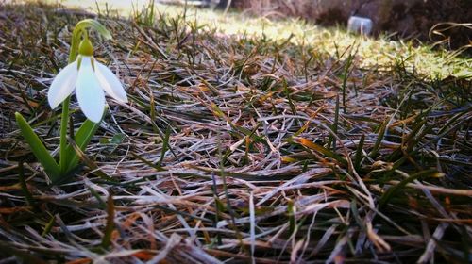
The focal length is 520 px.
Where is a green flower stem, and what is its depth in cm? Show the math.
Location: (64, 136)
Edges: (62, 173), (67, 96)
Apparent size = sqrt((67 - 62)**2 + (173 - 96)**2) = 77 px
True size ~ 3.0 cm
Distance from the camera = focal length * true size / apparent size = 520 * 3.0 / 77 = 20.3 cm
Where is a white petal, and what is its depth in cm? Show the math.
Location: (90, 91)
Edges: (83, 57), (95, 122)
Apparent size = sqrt((95 - 83)**2 + (122 - 57)**2) = 66 px
True size ~ 2.2 cm
Distance from the camera = focal length * true size / apparent size = 520 * 2.2 / 66 = 17.3 cm
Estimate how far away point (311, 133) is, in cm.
25.9
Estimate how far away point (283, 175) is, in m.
0.218
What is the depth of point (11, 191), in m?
0.196
